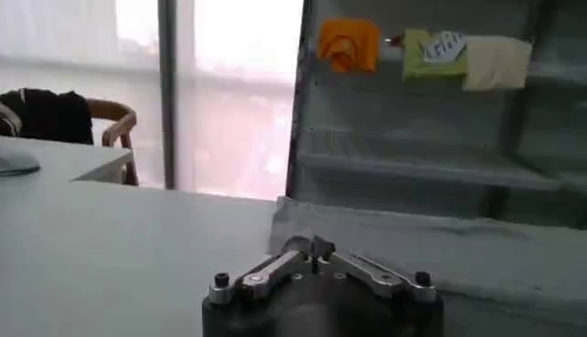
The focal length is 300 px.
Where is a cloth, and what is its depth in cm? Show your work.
Pixel: (349, 37)
Endpoints: (318, 45), (378, 45)
Span in the image = 378 − 318 = 60 px
Real span ≈ 17.8 cm
Distance = focal length × real span ÷ span in the image = 300 × 17.8 ÷ 60 = 89.0 cm
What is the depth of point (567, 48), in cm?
113.5
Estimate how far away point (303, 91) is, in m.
1.314
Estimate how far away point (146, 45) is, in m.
1.525
